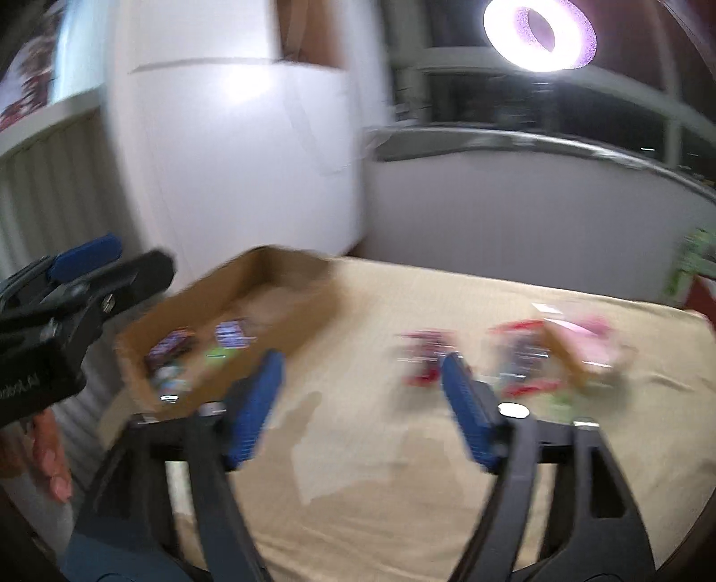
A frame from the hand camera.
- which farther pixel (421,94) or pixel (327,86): pixel (421,94)
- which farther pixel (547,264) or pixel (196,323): pixel (547,264)
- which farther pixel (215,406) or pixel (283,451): pixel (283,451)
